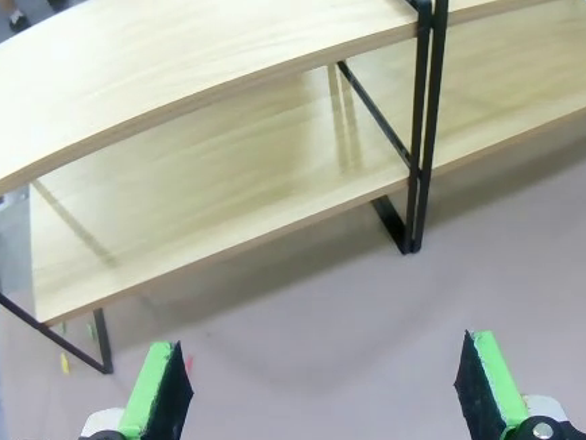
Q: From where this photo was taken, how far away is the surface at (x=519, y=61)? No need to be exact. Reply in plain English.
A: Maybe 529 mm.
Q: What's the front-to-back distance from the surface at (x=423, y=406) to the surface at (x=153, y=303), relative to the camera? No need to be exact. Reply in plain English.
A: Estimated 115 mm.
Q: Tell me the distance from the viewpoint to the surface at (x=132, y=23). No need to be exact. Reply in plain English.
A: Somewhere near 369 mm.
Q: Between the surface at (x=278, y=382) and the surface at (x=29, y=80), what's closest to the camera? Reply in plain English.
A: The nearer one is the surface at (x=29, y=80).
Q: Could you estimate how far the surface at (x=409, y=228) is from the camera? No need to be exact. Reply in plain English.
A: Roughly 544 mm from the viewpoint.
